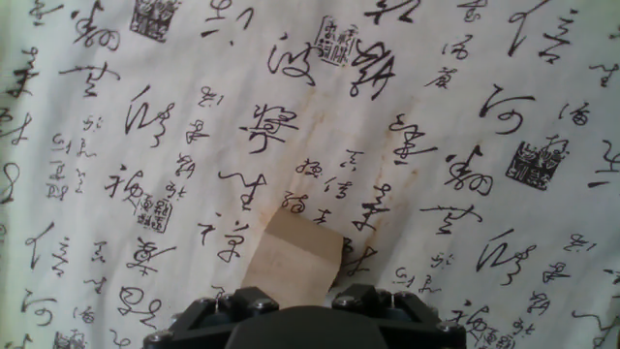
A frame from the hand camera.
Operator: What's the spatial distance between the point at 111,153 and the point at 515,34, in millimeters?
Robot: 318
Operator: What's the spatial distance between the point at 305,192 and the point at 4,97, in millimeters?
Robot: 255
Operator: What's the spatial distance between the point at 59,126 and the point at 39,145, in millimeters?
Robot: 26
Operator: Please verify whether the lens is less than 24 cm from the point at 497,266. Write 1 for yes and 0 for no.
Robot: 0
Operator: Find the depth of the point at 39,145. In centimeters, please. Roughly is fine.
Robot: 36
